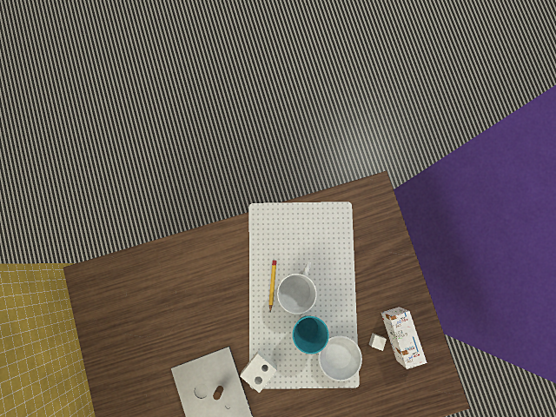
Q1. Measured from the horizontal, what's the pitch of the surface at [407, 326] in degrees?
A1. 0°

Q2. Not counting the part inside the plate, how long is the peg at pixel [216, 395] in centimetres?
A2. 4cm

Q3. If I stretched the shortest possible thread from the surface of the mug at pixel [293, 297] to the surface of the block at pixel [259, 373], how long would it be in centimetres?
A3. 12cm

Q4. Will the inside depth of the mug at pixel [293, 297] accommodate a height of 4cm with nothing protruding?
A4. Yes

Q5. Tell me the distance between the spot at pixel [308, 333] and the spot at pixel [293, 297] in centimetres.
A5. 9cm

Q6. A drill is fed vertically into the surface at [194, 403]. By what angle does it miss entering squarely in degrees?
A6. 0°

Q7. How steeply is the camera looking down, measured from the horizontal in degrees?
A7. 82°

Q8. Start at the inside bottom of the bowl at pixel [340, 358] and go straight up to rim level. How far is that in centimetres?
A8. 3cm

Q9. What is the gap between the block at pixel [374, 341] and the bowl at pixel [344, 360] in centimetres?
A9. 3cm

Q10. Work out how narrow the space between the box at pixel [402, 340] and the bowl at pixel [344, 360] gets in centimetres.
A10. 8cm

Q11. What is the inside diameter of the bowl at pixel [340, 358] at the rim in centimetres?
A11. 9cm

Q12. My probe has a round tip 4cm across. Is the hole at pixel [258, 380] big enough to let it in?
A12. No

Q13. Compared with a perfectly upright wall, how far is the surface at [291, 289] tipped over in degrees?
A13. 90°

